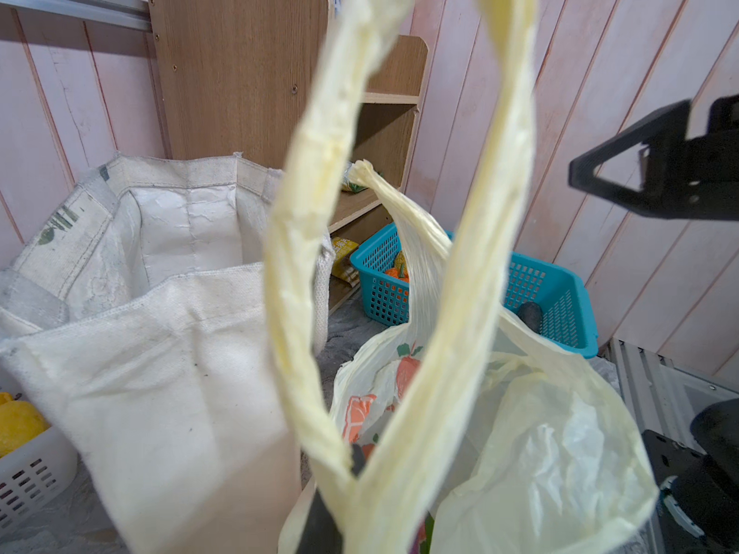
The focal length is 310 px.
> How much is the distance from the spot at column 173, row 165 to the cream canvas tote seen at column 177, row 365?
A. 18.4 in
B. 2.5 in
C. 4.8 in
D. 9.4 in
D
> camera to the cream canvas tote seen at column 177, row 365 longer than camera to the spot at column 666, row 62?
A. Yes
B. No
B
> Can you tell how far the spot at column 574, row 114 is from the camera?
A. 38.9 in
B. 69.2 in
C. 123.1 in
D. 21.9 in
D
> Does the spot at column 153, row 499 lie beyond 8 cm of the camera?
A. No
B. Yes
B
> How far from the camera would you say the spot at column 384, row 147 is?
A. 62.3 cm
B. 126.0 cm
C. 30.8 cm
A
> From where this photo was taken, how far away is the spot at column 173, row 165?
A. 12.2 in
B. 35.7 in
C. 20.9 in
A
